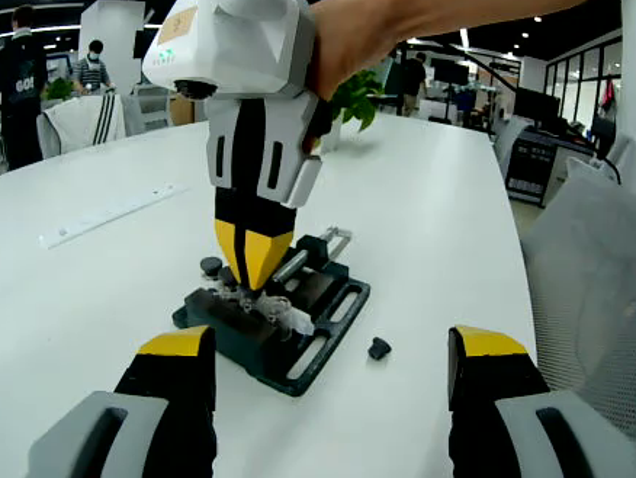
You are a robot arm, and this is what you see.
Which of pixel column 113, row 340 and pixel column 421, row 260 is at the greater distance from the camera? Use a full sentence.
Between pixel column 421, row 260 and pixel column 113, row 340, the one that lies farther from the camera is pixel column 421, row 260.
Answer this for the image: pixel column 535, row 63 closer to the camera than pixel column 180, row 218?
no
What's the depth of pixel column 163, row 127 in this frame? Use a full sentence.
Seen from the camera, pixel column 163, row 127 lies at a depth of 285.8 cm.
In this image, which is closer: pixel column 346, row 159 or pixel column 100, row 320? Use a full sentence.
From the camera's viewpoint, the closer of pixel column 346, row 159 and pixel column 100, row 320 is pixel column 100, row 320.
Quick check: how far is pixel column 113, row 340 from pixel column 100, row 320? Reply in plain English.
Straight-line distance, pixel column 113, row 340 to pixel column 100, row 320: 3.4 cm.
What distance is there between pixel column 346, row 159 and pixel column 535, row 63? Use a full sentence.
The straight-line distance between pixel column 346, row 159 and pixel column 535, row 63 is 725.2 cm.
